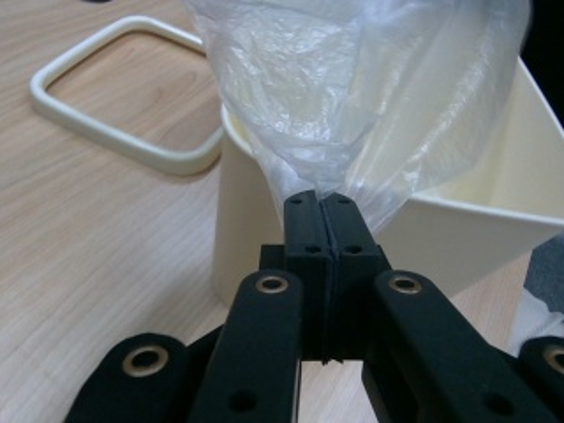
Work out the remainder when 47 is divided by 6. The remainder is 5.
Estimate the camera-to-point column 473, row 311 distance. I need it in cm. 28.0 cm
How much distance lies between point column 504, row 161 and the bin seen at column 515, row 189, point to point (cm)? 2.1 cm
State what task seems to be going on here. Handling a bin's liner bag
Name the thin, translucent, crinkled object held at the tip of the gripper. It is a clear plastic bag.
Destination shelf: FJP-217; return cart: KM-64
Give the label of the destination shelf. FJP-217
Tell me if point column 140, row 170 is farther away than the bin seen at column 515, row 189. yes
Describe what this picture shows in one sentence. A black gripper pinches a translucent plastic bag at the rim of a cream-coloured bin, with a rounded cream frame lying nearby on a light wood-grain surface.
